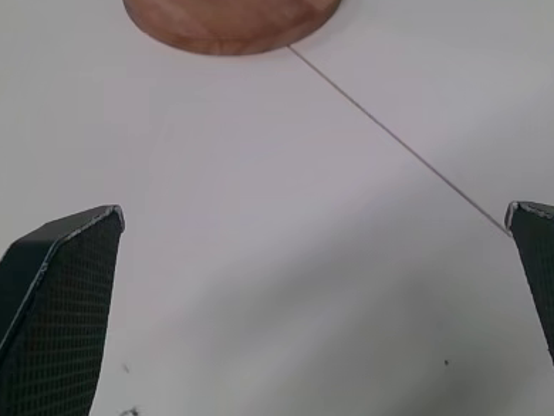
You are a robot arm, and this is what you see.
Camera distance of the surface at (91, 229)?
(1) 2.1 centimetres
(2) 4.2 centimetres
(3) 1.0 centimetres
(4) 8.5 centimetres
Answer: 4
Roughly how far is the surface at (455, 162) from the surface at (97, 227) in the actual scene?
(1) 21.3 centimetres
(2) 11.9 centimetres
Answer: 1
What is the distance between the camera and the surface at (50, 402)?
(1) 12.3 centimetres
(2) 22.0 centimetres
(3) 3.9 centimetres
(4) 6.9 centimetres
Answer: 4
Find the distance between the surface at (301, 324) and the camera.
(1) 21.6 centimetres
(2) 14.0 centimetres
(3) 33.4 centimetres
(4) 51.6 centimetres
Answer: 1
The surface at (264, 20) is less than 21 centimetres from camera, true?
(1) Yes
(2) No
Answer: 2
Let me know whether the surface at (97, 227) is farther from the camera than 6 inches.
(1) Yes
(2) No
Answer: 2
